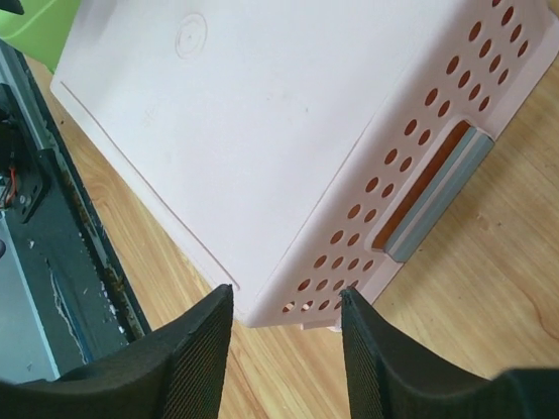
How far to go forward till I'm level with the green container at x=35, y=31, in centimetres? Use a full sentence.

Along the tool axis, the green container sits beyond the tool tip by 33.9 centimeters.

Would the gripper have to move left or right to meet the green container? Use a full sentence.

Horizontally, the green container is offset from the gripper to the left.

